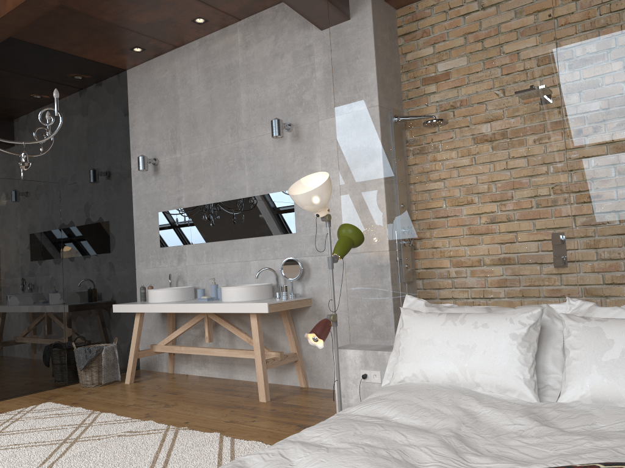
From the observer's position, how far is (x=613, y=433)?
1832 millimetres

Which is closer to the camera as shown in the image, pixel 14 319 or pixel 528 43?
pixel 528 43

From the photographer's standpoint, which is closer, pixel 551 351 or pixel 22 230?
pixel 551 351

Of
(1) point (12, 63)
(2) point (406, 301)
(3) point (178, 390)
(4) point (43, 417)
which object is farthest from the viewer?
(1) point (12, 63)

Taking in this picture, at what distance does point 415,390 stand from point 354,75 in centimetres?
210

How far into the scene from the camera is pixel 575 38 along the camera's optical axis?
2788 mm

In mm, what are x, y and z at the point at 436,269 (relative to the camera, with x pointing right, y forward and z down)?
(741, 3227, 213)

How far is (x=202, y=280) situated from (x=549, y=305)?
352cm

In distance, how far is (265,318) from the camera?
486 centimetres

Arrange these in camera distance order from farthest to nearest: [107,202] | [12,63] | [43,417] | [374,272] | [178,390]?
[107,202]
[12,63]
[178,390]
[43,417]
[374,272]

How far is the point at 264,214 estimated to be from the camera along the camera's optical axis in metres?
4.88

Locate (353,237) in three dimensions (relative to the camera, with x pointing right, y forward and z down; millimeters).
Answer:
(255, 3345, 25)

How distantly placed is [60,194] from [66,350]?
1541 mm

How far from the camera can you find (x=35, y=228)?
5.15 m

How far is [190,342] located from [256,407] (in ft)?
5.47

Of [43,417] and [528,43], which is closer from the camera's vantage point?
[528,43]

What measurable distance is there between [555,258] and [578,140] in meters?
0.62

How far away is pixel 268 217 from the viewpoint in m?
4.84

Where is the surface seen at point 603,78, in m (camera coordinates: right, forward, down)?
(1.46, 2.71, -0.78)

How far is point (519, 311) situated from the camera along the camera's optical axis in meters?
2.51

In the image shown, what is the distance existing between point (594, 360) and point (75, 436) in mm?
3115

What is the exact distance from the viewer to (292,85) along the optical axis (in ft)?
15.4

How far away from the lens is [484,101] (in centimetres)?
306
